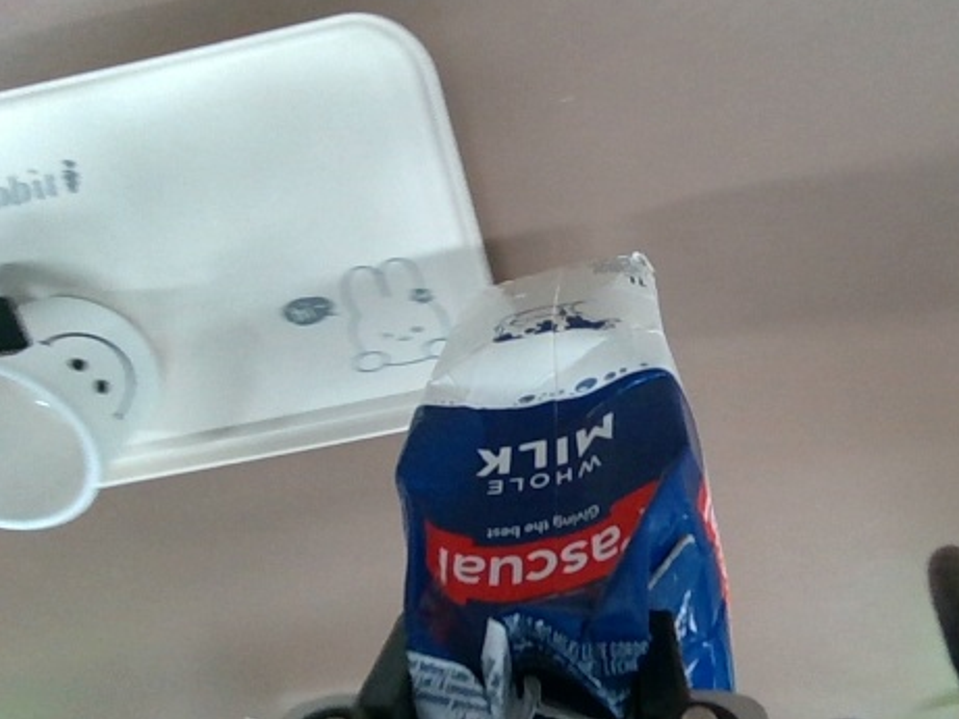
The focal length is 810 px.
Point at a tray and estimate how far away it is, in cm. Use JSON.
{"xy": [229, 167], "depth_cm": 40.1}
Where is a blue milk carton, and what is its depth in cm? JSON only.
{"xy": [562, 522], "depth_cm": 13.6}
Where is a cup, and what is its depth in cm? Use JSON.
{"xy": [13, 429], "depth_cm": 40.6}
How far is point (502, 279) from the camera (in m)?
0.44
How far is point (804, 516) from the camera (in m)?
0.53
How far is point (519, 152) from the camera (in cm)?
41.0
